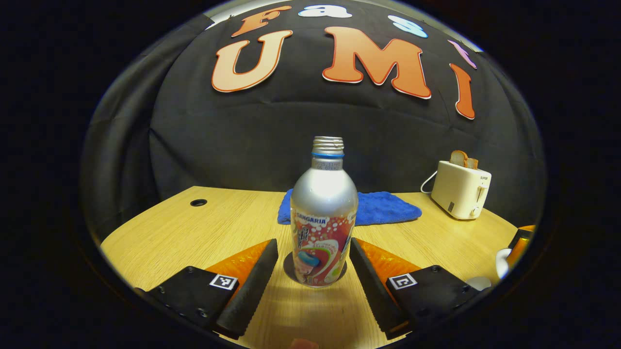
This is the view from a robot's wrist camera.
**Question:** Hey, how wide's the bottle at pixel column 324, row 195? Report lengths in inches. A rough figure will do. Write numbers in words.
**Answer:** Two inches.

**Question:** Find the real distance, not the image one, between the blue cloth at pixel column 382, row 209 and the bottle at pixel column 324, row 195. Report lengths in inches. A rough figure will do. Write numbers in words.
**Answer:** Eleven inches.

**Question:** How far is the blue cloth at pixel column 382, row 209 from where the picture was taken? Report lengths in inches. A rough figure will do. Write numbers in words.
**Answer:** Thirteen inches.

